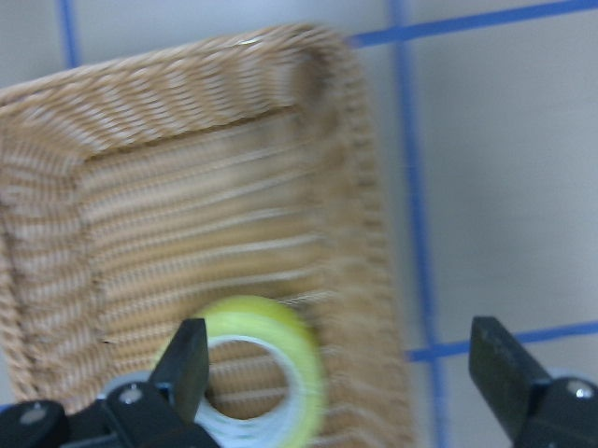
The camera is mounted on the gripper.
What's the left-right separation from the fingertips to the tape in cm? Left by 5.0 centimetres.
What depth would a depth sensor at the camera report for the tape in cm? About 29.5 centimetres.
